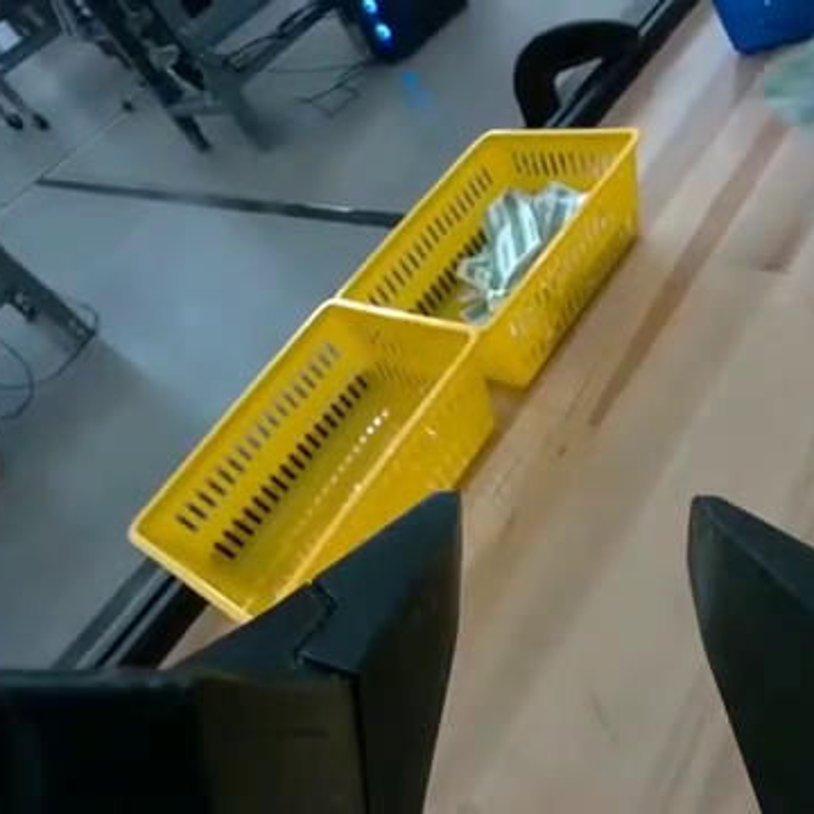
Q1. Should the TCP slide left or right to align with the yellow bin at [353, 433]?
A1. The answer is left.

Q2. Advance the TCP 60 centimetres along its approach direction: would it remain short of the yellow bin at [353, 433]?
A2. No.

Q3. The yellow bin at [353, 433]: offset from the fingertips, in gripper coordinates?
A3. It's 9.8 centimetres to the left, 8.9 centimetres down and 26.9 centimetres forward.

